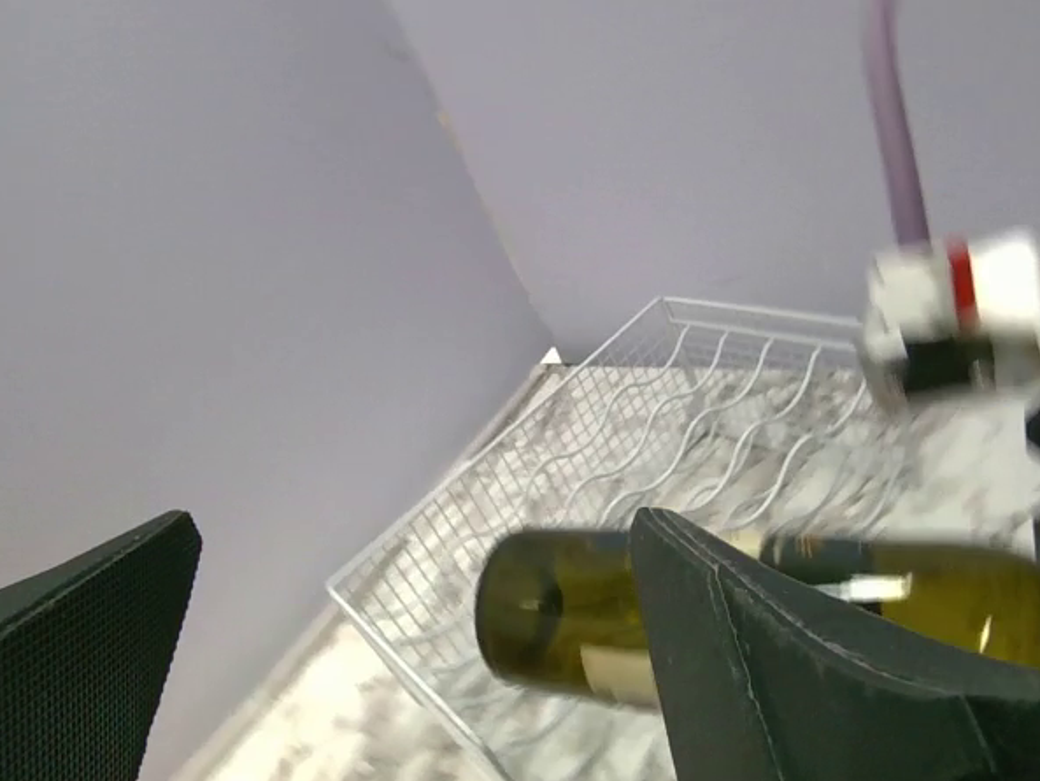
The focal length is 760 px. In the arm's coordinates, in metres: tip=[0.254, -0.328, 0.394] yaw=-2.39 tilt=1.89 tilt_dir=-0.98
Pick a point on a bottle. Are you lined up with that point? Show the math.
Bottle: at (975, 597)
Where the gripper would land, going straight down: below the image
Error right in the image ≈ 0.125 m
Error up in the image ≈ 0.054 m
Image right, in the arm's axes = (cos(yaw), sin(yaw)) = (cos(-2.39), sin(-2.39)) = (-0.731, -0.683)
Image up, in the arm's axes = (-sin(yaw), cos(yaw)) = (0.683, -0.731)
Move = error right × image right + error up × image up = 0.125 × (-0.731, -0.683) + 0.054 × (0.683, -0.731) = (-0.054, -0.125) m
New position = tip + move = (0.254, -0.328) + (-0.054, -0.125) = (0.200, -0.453) m
Distance to move = √((-0.054)² + (-0.125)²) = 0.136 m
Lined up (within 0.02 m)? 0.136 ≥ 0.02, so no
